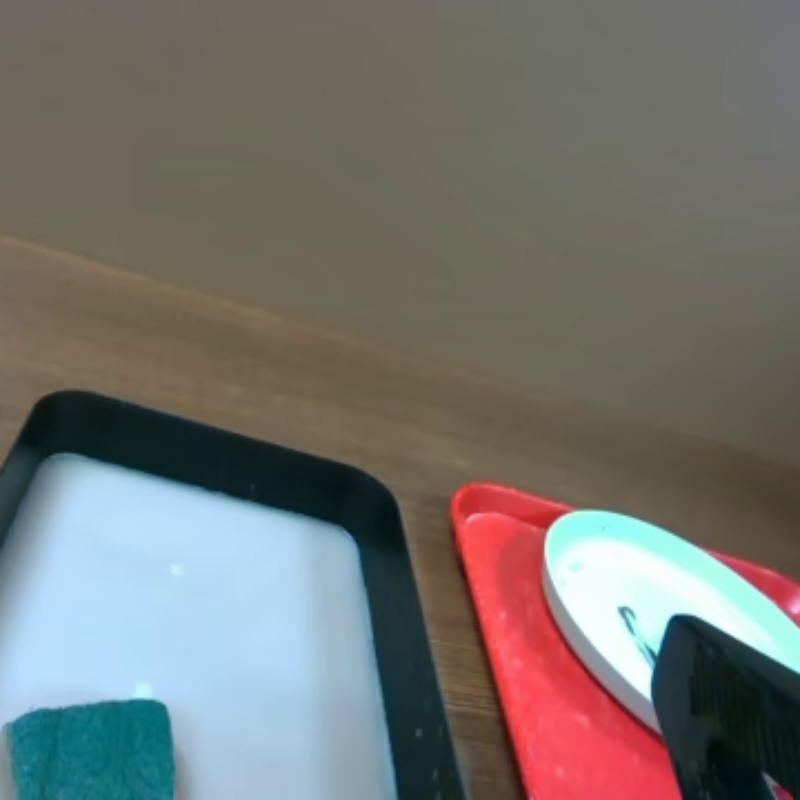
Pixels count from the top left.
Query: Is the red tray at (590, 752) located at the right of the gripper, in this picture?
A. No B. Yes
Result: B.
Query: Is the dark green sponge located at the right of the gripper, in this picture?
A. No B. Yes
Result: A.
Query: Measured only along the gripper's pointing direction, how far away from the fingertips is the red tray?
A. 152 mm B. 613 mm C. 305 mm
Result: A.
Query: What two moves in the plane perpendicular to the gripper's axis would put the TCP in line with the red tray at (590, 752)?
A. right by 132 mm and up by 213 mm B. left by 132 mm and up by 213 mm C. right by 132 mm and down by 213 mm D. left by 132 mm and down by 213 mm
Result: C.
